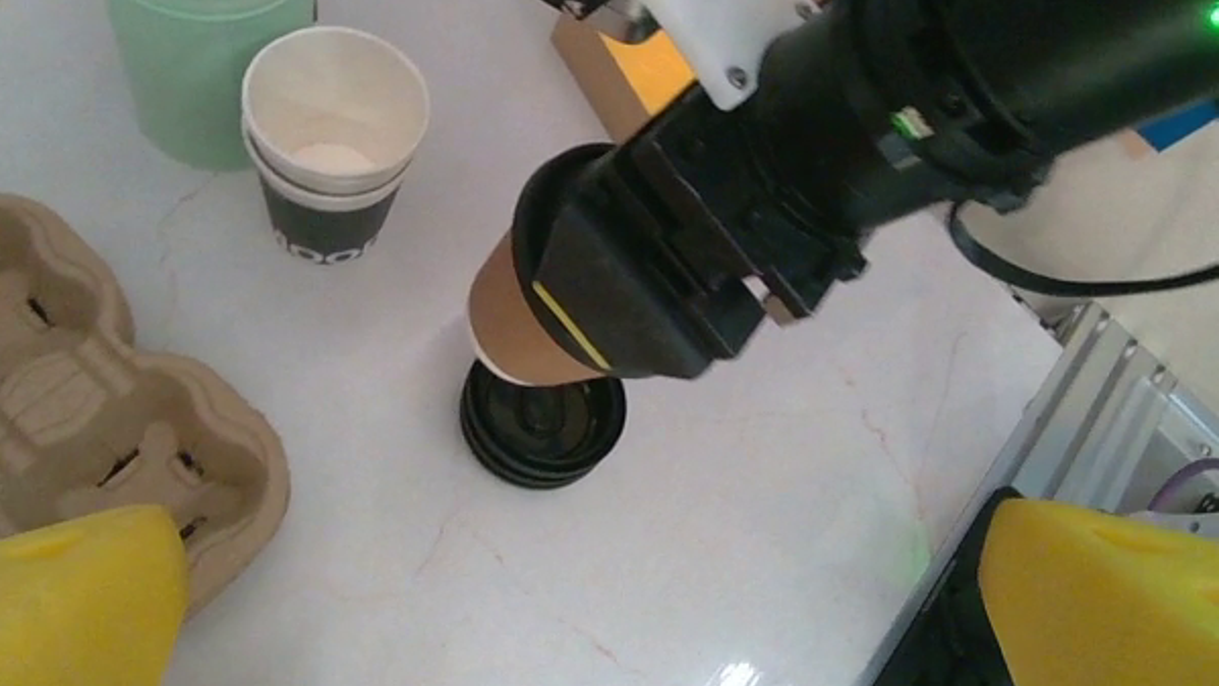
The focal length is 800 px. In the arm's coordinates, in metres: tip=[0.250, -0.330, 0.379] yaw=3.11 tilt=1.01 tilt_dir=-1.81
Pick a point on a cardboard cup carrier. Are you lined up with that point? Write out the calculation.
Cardboard cup carrier: pixel (80, 391)
Where the gripper would land if it went straight down: (358, 672)
Offset right in the picture ≈ -0.135 m
Offset up in the picture ≈ 0.104 m
Picture right, in the arm's axes = (cos(yaw), sin(yaw)) = (cos(3.11), sin(3.11)) = (-1.000, 0.032)
Picture up, in the arm's axes = (-sin(yaw), cos(yaw)) = (-0.032, -1.000)
Move = offset right × picture right + offset up × picture up = -0.135 × (-1.000, 0.032) + 0.104 × (-0.032, -1.000) = (0.132, -0.108) m
Goal = tip + move = (0.250, -0.330) + (0.132, -0.108) = (0.382, -0.438) m
Length of the move = √(0.132² + (-0.108)²) = 0.171 m
Lined up (within 0.02 m)? 0.171 ≥ 0.02, so no
